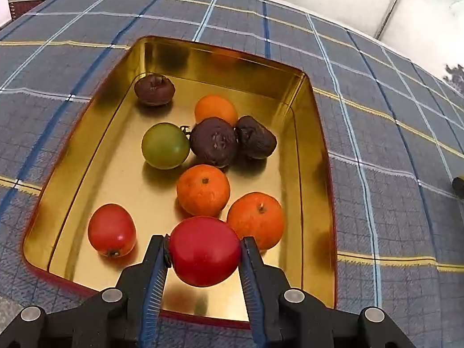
hey, in this photo is the green tomato at <164, 145> on the left or right side of the large orange at <256, 215>? left
Does the green tomato at <164, 145> have a width below 2 cm? Nope.
depth check: moving the large orange at <256, 215> to the red tomato at <203, 247>, does it go closer to the camera or farther from it? closer
In camera depth, does carrying the green tomato at <164, 145> to the red tomato at <203, 247> take it farther from the lens or closer to the lens? closer
Does the red tomato at <203, 247> exceed the width that fits between gripper fingers opened to 1 cm? Yep.
Hey, in this wrist-cam shot, is the red tomato at <203, 247> down or up from the green tomato at <164, 145>? down
